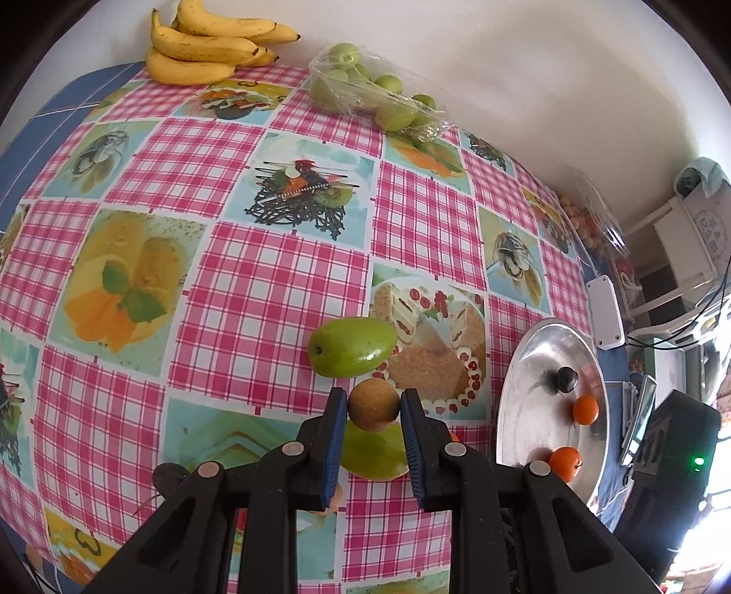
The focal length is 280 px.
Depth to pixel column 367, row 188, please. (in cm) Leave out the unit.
24.1

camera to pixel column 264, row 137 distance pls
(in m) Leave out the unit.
0.216

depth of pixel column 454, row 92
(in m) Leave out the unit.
0.316

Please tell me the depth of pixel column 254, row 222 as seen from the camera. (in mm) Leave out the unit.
190

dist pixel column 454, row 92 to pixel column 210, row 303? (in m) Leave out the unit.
0.449

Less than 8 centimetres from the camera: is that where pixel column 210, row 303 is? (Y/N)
N

